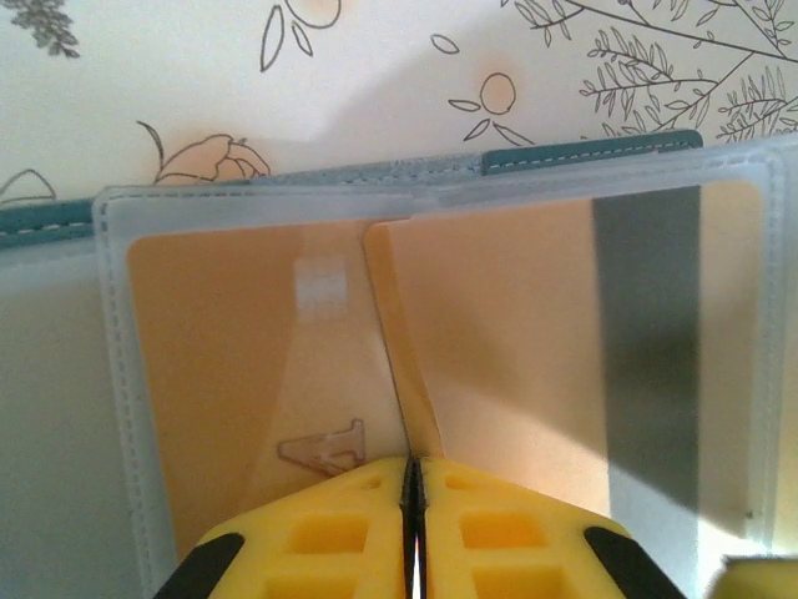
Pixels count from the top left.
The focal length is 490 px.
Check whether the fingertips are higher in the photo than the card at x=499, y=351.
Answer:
No.
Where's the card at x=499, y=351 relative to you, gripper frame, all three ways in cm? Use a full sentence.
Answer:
Reaching the card at x=499, y=351 means the fingers travel 1.8 centimeters right, 1.8 centimeters up and 1.7 centimeters forward.
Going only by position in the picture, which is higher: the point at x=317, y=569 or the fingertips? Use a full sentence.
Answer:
The fingertips are higher in the picture.
